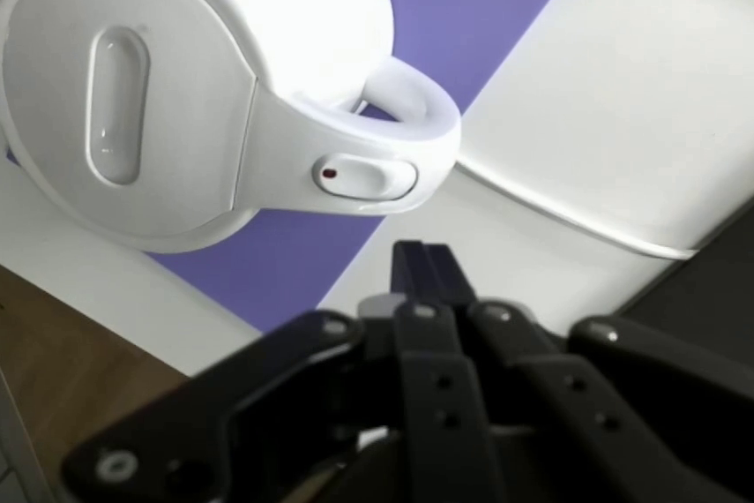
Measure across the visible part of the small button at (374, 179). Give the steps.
Physical size ≈ 3.7 cm
Edges: (313, 171), (414, 185)
Size in the image = √((414 − 313)² + (185 − 171)²) = 102 px
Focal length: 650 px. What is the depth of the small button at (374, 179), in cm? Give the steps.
Depth = focal length × physical size ÷ size in the image = 650 × 3.7 ÷ 102 = 23.6 cm
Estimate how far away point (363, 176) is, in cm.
22.6
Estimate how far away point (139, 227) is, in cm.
25.5
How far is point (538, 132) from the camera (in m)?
0.370
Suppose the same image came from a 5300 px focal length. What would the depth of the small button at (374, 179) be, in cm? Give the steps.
Depth = focal length × physical size ÷ size in the image = 5300 × 3.7 ÷ 102 = 192.3 cm
